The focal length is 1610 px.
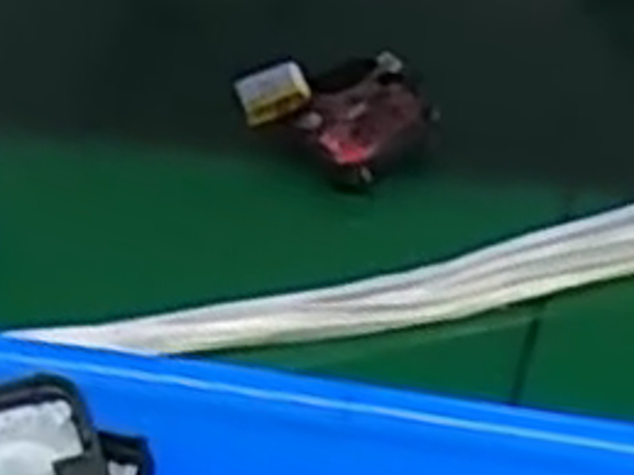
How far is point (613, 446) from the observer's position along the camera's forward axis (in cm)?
34.3

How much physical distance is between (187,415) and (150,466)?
0.55 inches

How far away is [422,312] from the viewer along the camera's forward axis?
41.6 centimetres

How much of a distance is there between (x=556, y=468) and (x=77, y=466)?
4.15 inches

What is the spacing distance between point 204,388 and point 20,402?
4.2cm

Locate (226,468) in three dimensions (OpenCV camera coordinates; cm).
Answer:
(-2.0, 5.2, 36.0)

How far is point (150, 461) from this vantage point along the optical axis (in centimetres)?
36.0

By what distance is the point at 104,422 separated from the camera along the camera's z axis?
14.15 inches

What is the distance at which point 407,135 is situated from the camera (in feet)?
1.501

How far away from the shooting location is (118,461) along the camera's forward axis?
355mm

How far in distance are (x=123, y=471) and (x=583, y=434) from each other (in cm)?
10.1

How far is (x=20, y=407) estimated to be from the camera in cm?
36.3

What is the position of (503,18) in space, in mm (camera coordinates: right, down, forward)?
(321, -378, 2789)

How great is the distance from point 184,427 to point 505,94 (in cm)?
256.0

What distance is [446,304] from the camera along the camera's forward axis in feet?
1.369

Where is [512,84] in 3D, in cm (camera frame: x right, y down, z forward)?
(34.3, -26.8, 282.3)

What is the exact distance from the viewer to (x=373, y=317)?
0.416 metres
